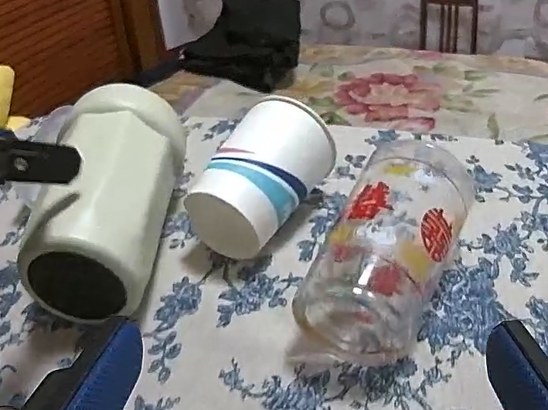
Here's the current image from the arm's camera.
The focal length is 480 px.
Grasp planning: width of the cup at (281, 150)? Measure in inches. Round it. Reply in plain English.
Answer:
The estimated width of the cup at (281, 150) is 2 inches.
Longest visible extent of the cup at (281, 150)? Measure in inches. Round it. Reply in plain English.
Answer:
Tip to tip, the cup at (281, 150) measures about 4 inches.
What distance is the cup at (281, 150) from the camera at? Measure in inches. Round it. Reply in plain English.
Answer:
As far as I can tell, the cup at (281, 150) is 11 inches from the camera.
